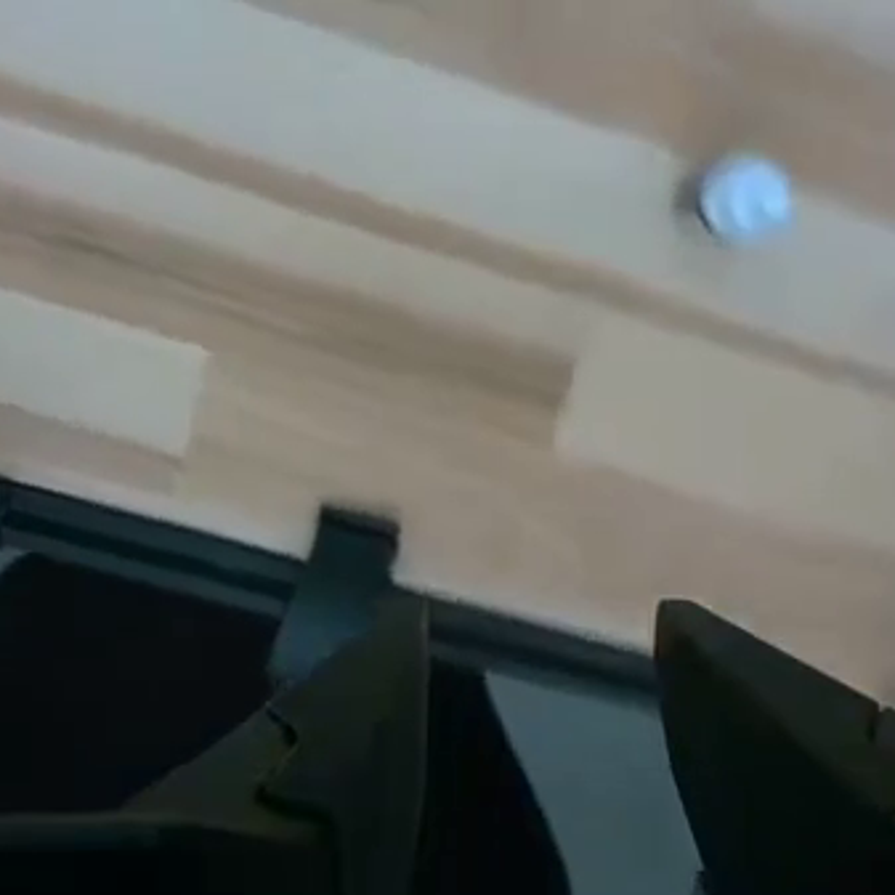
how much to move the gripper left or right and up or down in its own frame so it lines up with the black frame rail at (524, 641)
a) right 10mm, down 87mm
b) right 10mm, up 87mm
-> a)
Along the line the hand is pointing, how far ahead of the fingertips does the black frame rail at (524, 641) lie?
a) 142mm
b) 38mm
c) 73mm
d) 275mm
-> a)
